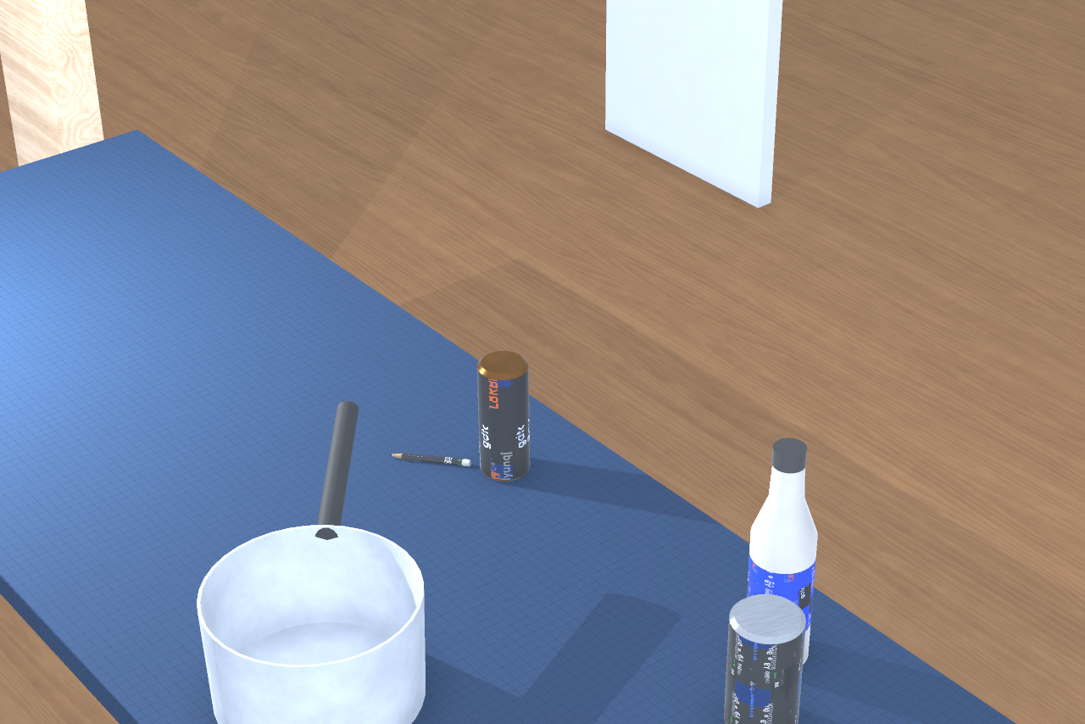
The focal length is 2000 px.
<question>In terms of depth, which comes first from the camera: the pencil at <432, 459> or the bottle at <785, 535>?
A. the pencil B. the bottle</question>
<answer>B.</answer>
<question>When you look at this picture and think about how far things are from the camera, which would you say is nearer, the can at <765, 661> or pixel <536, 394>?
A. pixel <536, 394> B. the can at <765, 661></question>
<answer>B.</answer>
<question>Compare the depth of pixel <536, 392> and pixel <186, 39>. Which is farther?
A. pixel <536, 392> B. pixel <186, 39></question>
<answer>B.</answer>
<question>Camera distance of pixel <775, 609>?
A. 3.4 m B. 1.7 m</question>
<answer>B.</answer>
